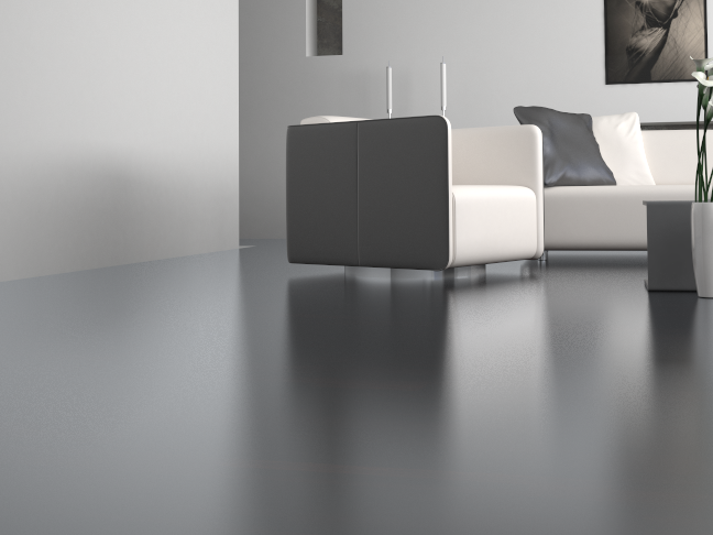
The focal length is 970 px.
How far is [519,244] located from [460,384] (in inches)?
96.9

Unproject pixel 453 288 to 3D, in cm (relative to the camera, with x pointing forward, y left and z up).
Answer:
(357, -36, -8)

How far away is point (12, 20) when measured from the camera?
162 inches

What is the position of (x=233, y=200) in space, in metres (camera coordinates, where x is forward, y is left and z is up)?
(6.45, 0.81, 0.44)

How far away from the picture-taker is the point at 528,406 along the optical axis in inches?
62.8

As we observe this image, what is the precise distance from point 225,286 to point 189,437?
236 centimetres

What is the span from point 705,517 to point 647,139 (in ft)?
15.2

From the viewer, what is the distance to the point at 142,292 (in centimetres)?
361

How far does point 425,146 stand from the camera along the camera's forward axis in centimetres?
381

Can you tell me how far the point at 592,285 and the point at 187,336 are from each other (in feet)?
5.73

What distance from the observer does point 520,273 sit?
4.21 m

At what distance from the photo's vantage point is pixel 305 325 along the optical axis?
8.63 feet

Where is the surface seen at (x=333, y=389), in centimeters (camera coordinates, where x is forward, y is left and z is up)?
(177, 4, -21)

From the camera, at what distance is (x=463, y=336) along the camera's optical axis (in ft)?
7.81

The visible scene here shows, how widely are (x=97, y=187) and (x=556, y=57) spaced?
12.8 ft

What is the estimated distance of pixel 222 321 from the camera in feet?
8.94

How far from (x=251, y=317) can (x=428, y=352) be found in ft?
2.65

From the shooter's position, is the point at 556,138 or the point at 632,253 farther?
the point at 632,253

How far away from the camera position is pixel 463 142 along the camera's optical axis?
14.8 feet

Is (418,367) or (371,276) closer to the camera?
(418,367)

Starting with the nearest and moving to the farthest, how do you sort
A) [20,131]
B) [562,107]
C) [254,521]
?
1. [254,521]
2. [20,131]
3. [562,107]

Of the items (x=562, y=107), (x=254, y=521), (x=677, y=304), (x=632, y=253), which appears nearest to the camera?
(x=254, y=521)

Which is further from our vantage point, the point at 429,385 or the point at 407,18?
the point at 407,18
